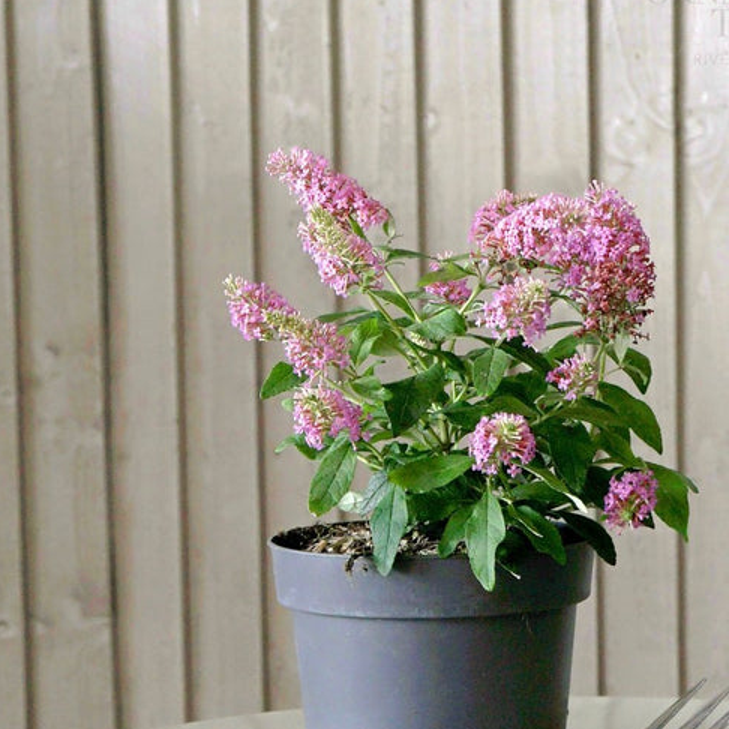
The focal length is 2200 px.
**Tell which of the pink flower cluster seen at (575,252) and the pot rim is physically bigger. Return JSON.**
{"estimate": "pot rim"}

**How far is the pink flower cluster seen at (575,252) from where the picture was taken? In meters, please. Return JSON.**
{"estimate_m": 1.21}

